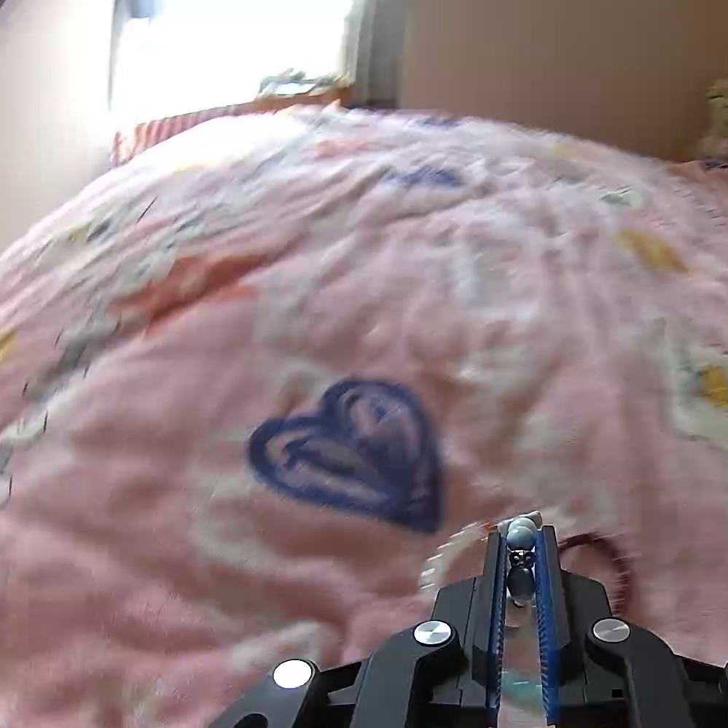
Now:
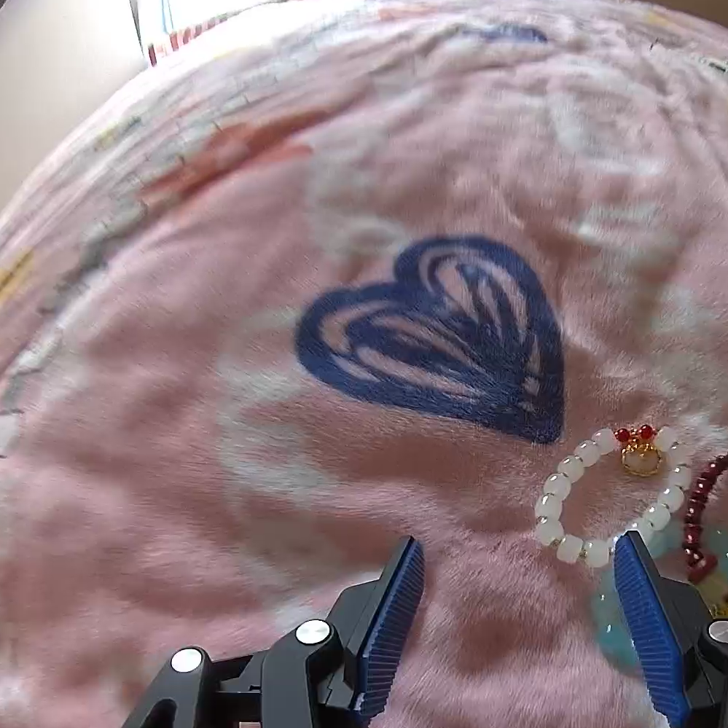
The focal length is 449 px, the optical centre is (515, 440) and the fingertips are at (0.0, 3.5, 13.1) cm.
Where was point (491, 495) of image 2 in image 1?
[389, 570]
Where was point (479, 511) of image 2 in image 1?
[380, 580]
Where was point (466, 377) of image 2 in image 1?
[371, 486]
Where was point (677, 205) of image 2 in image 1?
[544, 343]
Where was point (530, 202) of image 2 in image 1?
[425, 349]
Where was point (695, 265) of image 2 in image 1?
[555, 393]
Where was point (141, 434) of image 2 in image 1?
[123, 513]
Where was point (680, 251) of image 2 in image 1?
[543, 383]
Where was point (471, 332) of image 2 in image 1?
[377, 453]
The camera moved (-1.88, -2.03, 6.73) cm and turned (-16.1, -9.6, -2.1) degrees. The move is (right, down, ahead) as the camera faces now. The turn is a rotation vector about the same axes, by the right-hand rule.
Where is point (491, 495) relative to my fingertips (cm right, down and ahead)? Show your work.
Match in image 1: (389, 570)
Lens distortion: too large to triangulate
Depth ≈ 17.1 cm
Right of the camera = (x - centre x) × depth / focal length = (491 - 515) × 17.1 / 449 = -0.9 cm
Down from the camera = (y - centre y) × depth / focal length = (495 - 440) × 17.1 / 449 = 2.1 cm
From the fingertips = (right, down, depth) - fingertips = (-0.9, 2.1, 17.1) - (0.0, 3.5, 13.1) = (-0.9, -1.4, 4.0) cm
Would closing now pinch that exact spot? no
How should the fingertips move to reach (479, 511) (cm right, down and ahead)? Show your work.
Match in image 1: (380, 580)
Lens distortion: too large to triangulate
Depth ≈ 16.8 cm
Right of the camera = (x - centre x) × depth / focal length = (479 - 515) × 16.8 / 449 = -1.3 cm
Down from the camera = (y - centre y) × depth / focal length = (511 - 440) × 16.8 / 449 = 2.7 cm
From the fingertips = (right, down, depth) - fingertips = (-1.3, 2.7, 16.8) - (0.0, 3.5, 13.1) = (-1.3, -0.8, 3.7) cm
Would closing now pinch that exact spot? no
